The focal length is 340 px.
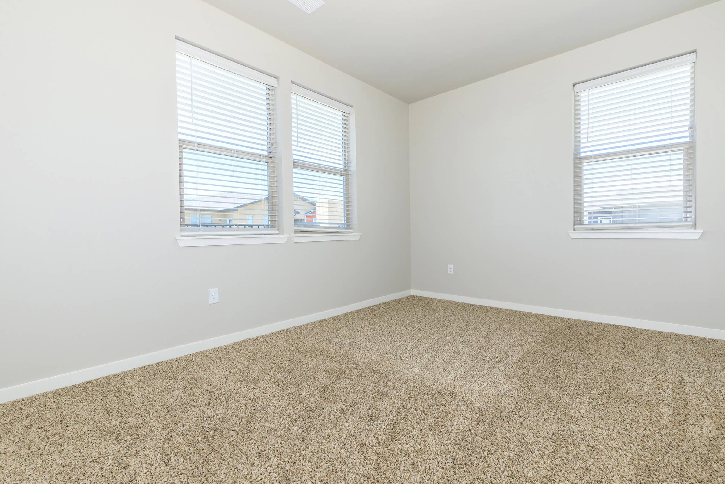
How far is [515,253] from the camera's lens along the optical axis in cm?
350

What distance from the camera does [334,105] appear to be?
342cm

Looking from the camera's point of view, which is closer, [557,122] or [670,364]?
[670,364]

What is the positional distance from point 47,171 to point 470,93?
12.0ft

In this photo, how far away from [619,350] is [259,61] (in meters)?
3.39

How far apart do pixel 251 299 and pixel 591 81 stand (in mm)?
3494

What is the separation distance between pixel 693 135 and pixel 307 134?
3.12 meters

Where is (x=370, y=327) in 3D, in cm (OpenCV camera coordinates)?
(7, 74, 294)

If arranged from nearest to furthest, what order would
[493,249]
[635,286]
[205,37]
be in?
1. [205,37]
2. [635,286]
3. [493,249]

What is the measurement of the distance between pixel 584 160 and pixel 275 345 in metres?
3.12

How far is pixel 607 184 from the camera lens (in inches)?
118

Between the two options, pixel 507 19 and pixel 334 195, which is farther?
pixel 334 195

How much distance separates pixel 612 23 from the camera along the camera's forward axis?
266 cm

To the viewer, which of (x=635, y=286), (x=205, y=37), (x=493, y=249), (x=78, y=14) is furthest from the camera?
(x=493, y=249)

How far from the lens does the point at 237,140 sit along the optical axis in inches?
105

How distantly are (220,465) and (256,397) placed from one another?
50 cm

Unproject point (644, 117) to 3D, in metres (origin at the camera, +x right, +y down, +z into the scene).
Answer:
(2.34, -1.03, 2.81)

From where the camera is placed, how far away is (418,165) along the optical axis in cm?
422

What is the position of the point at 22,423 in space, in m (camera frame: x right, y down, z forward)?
(-1.49, 0.79, 1.49)

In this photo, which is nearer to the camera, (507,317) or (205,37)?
(205,37)

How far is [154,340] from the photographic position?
2180 mm

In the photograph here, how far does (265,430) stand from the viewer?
140cm

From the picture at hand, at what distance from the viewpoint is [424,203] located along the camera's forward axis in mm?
4184
